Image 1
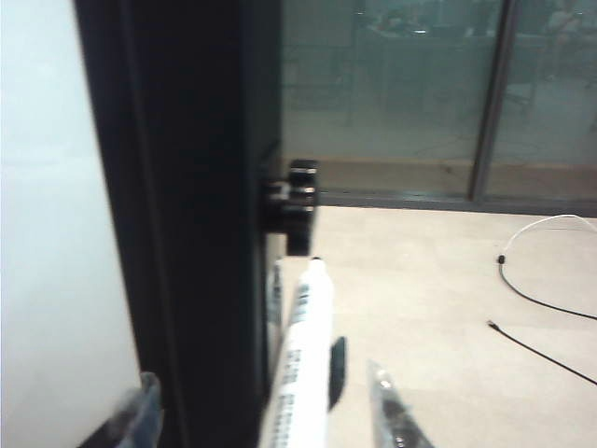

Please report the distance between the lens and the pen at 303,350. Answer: 0.12 metres
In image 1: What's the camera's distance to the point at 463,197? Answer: 2.18 metres
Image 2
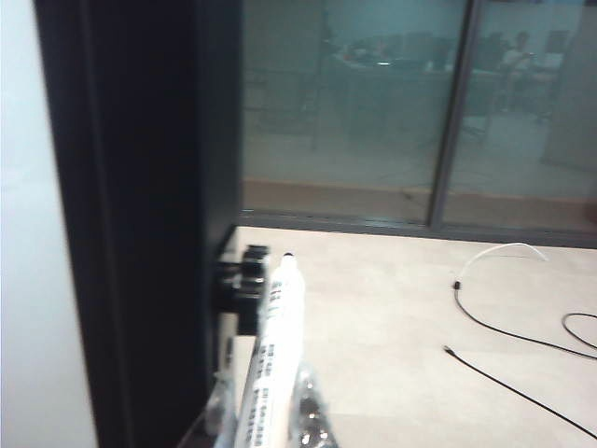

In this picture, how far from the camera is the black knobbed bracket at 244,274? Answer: 0.10 metres
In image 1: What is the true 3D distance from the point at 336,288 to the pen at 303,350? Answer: 1.48 metres
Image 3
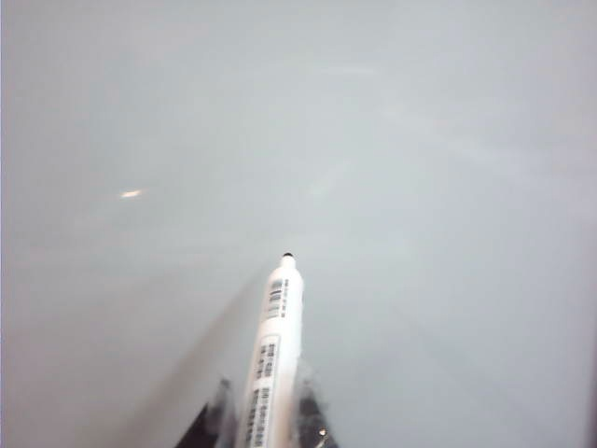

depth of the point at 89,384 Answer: 0.27 metres
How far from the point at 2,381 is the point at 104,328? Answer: 0.09 metres
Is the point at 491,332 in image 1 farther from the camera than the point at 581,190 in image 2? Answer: No
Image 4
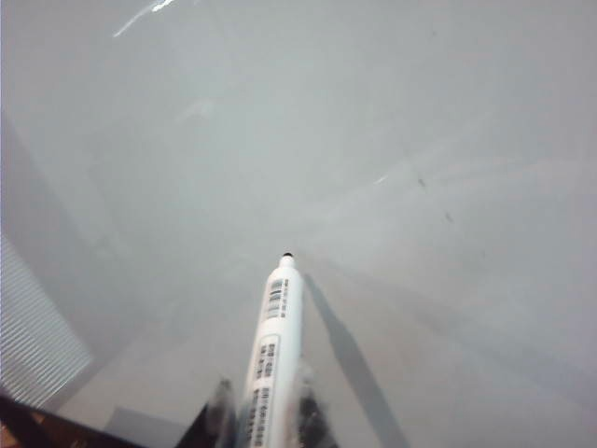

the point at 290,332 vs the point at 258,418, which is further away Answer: The point at 290,332
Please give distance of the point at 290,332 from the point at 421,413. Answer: 0.12 metres
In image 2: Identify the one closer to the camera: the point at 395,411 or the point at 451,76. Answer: The point at 395,411
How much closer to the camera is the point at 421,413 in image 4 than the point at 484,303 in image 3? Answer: 0.03 metres
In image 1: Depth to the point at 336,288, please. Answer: 1.58 metres
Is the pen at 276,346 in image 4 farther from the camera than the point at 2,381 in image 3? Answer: No
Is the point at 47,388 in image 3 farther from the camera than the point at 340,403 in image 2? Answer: No
